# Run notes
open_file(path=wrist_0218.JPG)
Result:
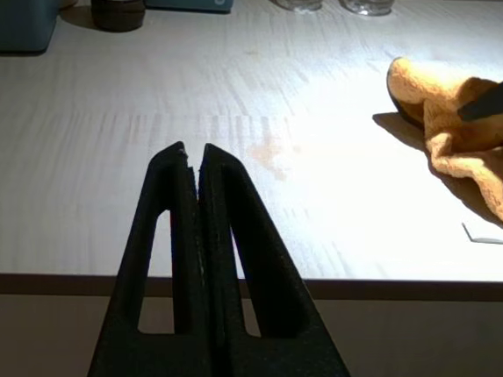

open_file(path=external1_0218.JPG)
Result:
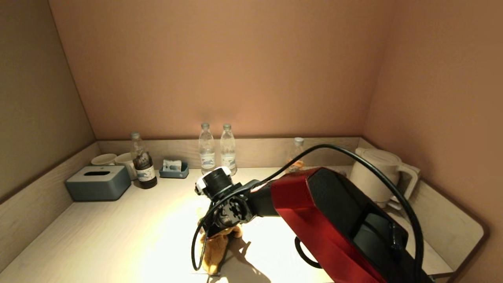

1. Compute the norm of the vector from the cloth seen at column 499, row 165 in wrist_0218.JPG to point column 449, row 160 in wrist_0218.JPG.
34 millimetres.
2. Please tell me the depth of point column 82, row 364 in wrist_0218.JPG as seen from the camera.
405 millimetres.
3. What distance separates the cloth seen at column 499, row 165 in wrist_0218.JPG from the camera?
463 millimetres.
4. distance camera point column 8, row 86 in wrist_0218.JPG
522 millimetres.
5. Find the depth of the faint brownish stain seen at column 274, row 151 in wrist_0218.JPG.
491 millimetres.
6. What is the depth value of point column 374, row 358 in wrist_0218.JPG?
434 millimetres.
